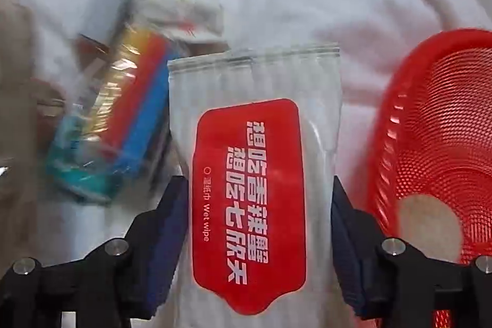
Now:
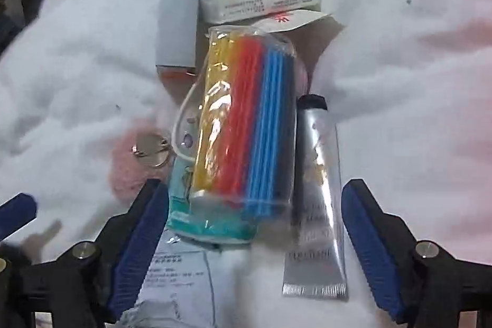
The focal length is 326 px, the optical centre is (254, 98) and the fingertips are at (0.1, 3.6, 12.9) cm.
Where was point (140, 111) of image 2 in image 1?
[49, 67]
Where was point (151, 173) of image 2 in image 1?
[43, 121]
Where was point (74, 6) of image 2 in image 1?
out of view
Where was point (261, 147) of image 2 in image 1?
[143, 119]
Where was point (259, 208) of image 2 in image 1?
[129, 165]
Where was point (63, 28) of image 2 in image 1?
out of view
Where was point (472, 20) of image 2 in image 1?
[339, 80]
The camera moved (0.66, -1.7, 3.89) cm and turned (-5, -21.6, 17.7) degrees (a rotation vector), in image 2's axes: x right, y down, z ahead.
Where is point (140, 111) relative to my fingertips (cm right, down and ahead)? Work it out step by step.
In image 1: (49, 67)
Lens distortion: too large to triangulate
Estimated depth ≈ 22.3 cm
Right of the camera ≈ -8.2 cm
Down from the camera ≈ 0.9 cm
From the fingertips = (right, down, depth) - fingertips = (-8.2, 0.9, 22.3) - (0.1, 3.6, 12.9) = (-8.3, -2.7, 9.4) cm
Is that point where the fingertips would close? no
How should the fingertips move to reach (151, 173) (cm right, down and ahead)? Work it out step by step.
In image 1: (43, 121)
Lens distortion: too large to triangulate
Estimated depth ≈ 19.5 cm
Right of the camera ≈ -6.5 cm
Down from the camera ≈ 4.7 cm
From the fingertips = (right, down, depth) - fingertips = (-6.5, 4.7, 19.5) - (0.1, 3.6, 12.9) = (-6.6, 1.1, 6.6) cm
Is that point where the fingertips would close? no
